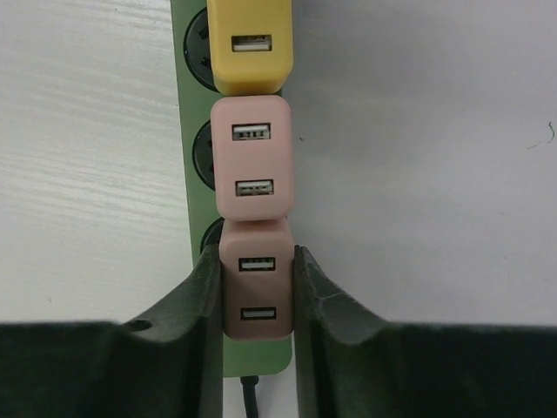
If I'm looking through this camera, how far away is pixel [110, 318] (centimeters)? 20.5 centimeters
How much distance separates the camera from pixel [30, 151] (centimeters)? 18.5 centimeters
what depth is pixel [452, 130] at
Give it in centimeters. 20.3 centimeters
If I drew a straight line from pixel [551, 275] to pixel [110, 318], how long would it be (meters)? 0.256 meters
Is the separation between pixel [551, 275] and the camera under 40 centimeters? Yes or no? Yes
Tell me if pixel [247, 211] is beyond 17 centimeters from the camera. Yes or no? No
